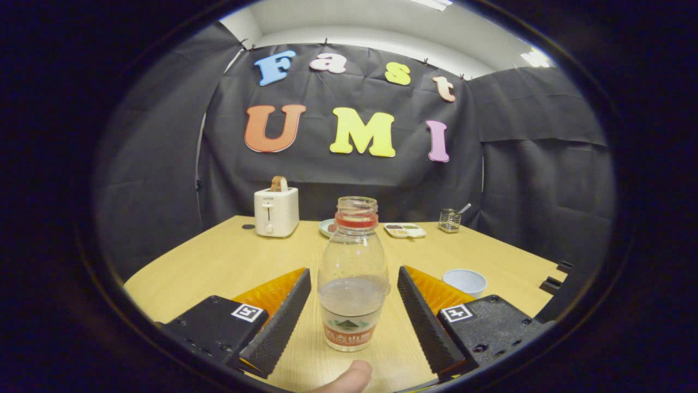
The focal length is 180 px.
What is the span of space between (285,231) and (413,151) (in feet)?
2.492

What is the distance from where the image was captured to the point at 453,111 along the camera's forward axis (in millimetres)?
898

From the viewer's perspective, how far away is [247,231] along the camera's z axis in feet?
1.719

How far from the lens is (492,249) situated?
0.474m

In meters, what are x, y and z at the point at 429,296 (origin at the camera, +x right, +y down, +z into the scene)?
(0.049, 0.068, 0.093)

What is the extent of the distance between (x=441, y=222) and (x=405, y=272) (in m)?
0.704

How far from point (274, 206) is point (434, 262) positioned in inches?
19.11

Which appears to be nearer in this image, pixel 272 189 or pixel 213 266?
pixel 213 266

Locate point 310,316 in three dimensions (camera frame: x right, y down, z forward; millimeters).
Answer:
(-66, 194, 211)

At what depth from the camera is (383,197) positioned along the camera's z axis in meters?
0.867

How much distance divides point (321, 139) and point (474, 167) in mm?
974

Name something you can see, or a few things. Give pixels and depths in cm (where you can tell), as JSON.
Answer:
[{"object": "white toaster", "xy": [276, 212], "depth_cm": 50.2}, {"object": "small plate", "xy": [325, 226]}, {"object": "bottle", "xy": [353, 273], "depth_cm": 12.0}, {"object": "divided tray", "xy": [405, 230], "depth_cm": 66.0}, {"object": "cup", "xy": [464, 281], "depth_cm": 22.5}, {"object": "wire holder", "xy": [450, 219]}]

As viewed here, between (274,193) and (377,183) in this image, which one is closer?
(274,193)

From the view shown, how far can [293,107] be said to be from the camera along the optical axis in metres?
0.729

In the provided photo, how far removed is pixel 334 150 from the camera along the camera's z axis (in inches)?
31.33

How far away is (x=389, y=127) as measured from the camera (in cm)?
84.6

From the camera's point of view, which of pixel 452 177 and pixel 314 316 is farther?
pixel 452 177

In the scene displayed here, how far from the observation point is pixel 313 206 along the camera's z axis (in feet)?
2.606
